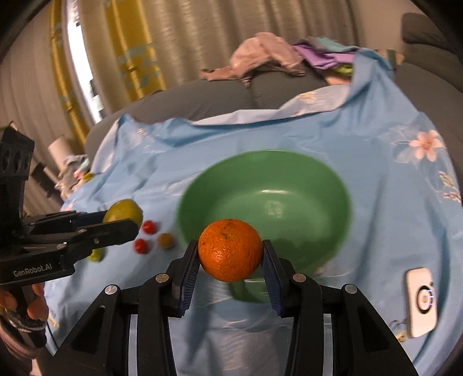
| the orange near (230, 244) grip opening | 3.9cm. |
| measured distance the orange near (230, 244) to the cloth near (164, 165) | 44.6cm. |
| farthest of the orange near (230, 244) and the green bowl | The green bowl. |
